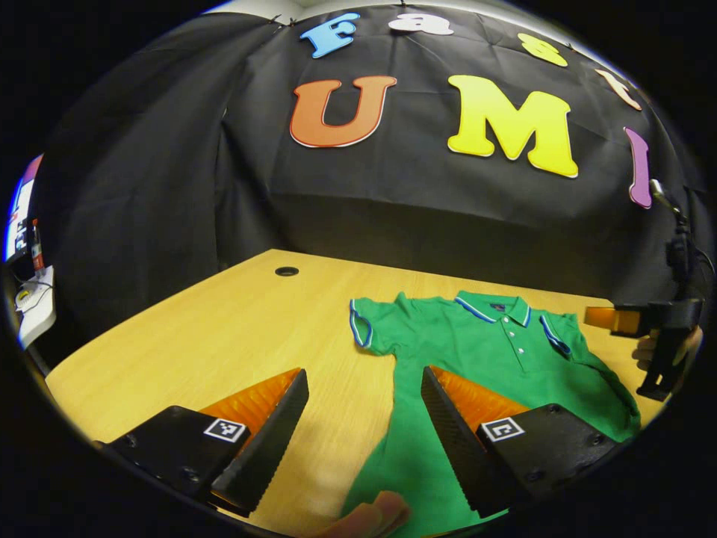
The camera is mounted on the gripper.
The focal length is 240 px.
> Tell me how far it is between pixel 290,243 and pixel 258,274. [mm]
~200 millimetres
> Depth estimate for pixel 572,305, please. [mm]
~410 millimetres
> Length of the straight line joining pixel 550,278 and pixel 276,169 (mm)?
~812 millimetres
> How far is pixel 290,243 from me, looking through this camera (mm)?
~655 millimetres
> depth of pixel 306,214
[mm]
~600 millimetres
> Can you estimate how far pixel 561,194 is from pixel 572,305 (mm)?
~313 millimetres
